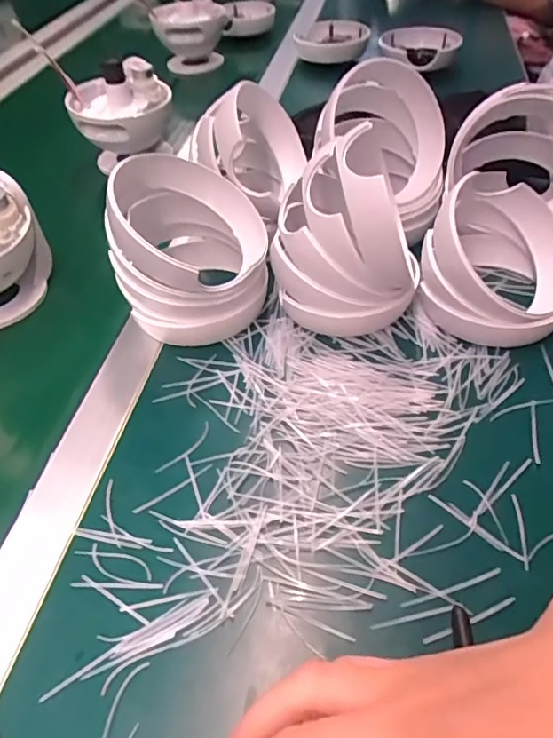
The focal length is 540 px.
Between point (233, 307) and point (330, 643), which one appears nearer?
point (330, 643)

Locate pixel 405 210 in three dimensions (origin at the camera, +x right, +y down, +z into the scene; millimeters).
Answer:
(111, -137, 469)

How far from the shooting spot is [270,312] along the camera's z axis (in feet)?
1.488

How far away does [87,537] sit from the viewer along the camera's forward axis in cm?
31.9

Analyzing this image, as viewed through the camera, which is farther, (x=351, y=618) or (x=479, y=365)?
(x=479, y=365)

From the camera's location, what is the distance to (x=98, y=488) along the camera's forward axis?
34.3cm

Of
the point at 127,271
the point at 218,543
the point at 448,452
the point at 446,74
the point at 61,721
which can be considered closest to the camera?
the point at 61,721

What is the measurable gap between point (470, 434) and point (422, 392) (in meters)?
0.043

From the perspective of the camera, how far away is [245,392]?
387 millimetres

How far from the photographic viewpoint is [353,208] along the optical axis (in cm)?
35.5

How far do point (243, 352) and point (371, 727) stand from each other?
0.292m

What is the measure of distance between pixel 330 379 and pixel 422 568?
14.6cm

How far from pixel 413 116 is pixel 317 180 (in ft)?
0.441

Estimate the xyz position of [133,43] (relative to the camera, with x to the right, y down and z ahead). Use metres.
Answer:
(-0.397, -0.900, 1.514)

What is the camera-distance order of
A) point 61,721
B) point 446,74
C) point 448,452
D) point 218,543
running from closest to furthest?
point 61,721 → point 218,543 → point 448,452 → point 446,74

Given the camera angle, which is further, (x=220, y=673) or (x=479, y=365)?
(x=479, y=365)

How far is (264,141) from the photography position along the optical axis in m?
0.539

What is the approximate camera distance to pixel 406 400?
0.373m

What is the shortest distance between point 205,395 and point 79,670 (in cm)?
18.7

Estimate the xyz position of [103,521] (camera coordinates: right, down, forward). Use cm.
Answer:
(-10.5, 9.3, 32.5)

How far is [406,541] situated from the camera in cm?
30.3

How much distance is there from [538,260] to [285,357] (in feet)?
0.778

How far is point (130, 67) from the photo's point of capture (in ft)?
2.092
